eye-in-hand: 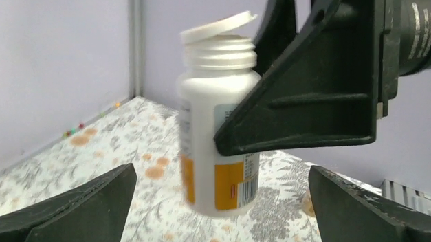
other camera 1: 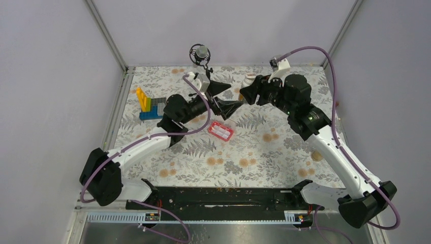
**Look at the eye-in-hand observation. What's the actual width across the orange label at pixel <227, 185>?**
0.013 meters

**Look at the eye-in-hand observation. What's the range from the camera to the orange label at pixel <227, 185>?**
0.162 meters

